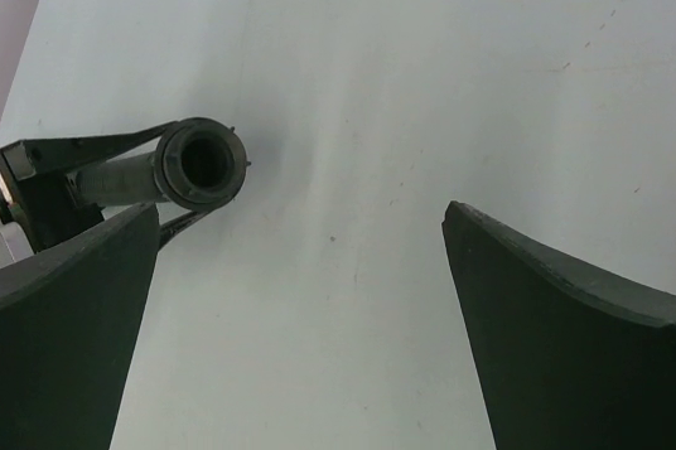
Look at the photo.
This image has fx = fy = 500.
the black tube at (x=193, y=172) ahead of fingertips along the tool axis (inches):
5.2
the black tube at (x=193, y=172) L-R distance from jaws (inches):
left by 3.1
